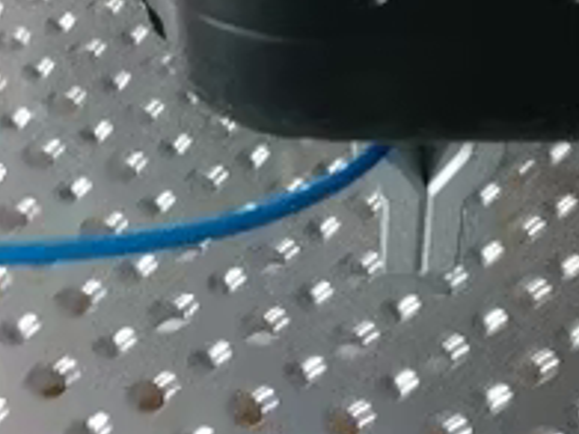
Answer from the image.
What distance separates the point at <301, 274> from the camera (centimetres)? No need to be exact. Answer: 21 cm
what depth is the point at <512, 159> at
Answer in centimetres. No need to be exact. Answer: 24 cm
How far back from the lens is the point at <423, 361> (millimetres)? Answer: 197 mm
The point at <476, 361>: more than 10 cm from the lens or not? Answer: yes
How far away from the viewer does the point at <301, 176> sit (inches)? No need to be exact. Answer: 9 in
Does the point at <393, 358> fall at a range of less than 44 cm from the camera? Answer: yes
